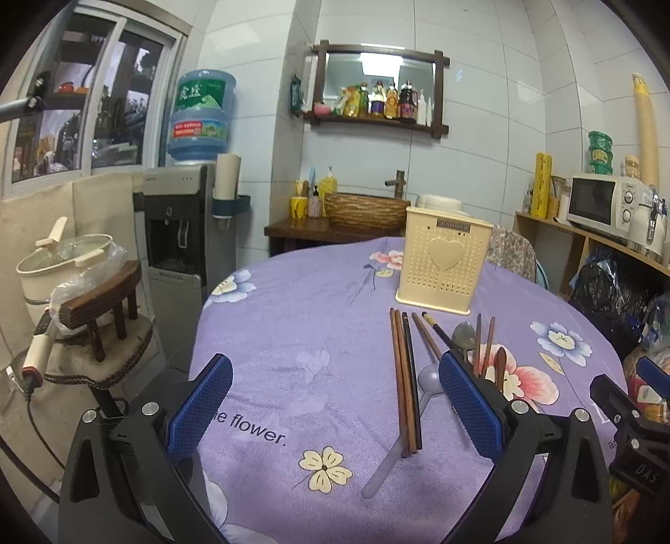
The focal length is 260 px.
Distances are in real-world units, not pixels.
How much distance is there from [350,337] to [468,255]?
0.220m

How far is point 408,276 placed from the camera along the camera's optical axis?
407 millimetres

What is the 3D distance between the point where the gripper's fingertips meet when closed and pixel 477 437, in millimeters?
83

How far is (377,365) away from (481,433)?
0.692 ft

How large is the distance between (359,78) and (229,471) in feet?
5.305

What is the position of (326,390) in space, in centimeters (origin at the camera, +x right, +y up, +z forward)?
(-0.9, -10.4, 22.9)

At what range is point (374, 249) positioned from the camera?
0.708 metres

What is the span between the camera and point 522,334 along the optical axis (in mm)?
336

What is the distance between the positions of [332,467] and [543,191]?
1489 millimetres

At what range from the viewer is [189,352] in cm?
102.1

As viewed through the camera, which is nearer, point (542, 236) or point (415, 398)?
point (415, 398)

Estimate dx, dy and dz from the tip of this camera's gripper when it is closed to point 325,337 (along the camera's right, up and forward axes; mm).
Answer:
(-13, -36, 181)

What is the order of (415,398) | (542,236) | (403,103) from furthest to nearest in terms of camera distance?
1. (542,236)
2. (403,103)
3. (415,398)

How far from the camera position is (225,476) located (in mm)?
138

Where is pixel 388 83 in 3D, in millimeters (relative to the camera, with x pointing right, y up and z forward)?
(290, 1077, 1083)

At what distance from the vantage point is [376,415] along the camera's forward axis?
203 millimetres

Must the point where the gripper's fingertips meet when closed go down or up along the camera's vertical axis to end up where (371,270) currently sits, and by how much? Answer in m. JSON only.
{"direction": "up", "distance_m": 0.055}

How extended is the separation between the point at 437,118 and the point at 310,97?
710 mm

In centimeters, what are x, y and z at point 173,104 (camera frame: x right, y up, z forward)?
(-68.0, 73.5, 72.2)

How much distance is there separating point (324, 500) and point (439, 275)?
0.350m

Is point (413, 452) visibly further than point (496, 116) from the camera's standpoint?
No

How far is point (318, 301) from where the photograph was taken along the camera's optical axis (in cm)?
40.1

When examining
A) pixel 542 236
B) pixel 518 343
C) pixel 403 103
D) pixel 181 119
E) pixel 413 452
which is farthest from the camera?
pixel 542 236

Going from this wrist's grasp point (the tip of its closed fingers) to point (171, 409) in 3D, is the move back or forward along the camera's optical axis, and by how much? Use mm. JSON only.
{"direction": "back", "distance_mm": 68}

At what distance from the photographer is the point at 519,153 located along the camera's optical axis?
3.592 feet

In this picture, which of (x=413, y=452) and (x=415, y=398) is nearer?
(x=413, y=452)

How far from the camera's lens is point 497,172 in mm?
1171
